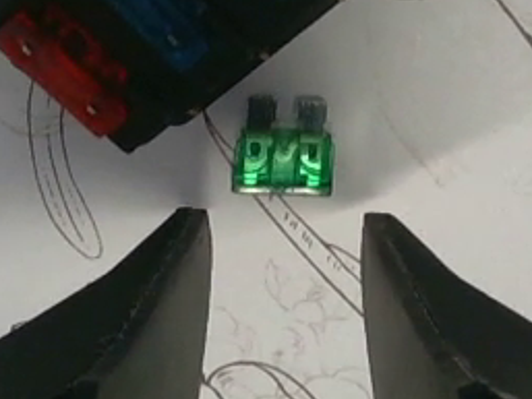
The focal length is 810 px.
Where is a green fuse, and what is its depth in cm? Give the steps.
Position in the image: (280, 158)
Edges: (239, 144), (335, 147)
Apparent size = sqrt((335 - 239)**2 + (147 - 144)**2) = 96 px
Actual size ~ 1.8 cm
Distance from the camera = focal length * actual size / apparent size = 810 * 1.8 / 96 = 15.2 cm
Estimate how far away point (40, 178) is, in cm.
15.2
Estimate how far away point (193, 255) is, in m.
0.13
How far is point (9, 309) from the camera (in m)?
0.17
